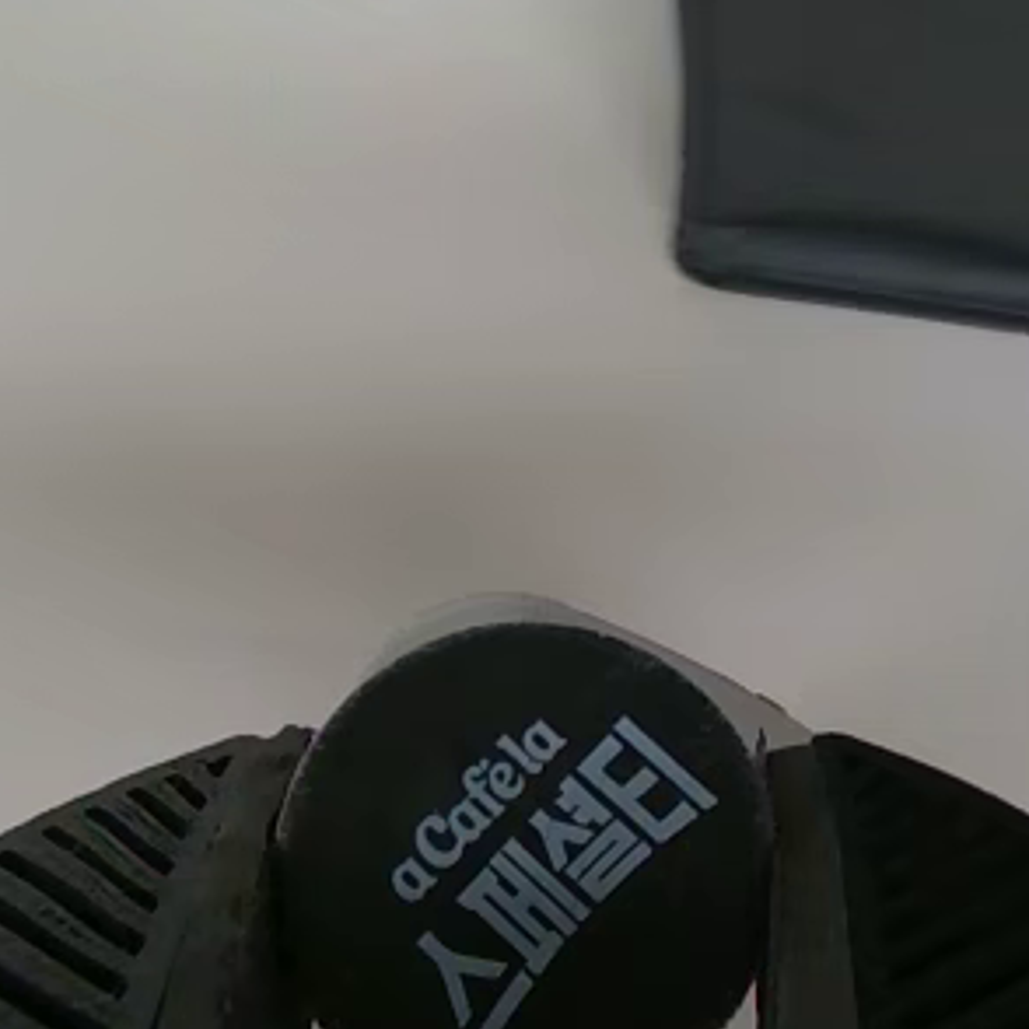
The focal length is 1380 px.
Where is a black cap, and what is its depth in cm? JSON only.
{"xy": [519, 841], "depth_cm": 10.1}
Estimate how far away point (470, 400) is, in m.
0.389
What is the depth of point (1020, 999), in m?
0.083
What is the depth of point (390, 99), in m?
0.425
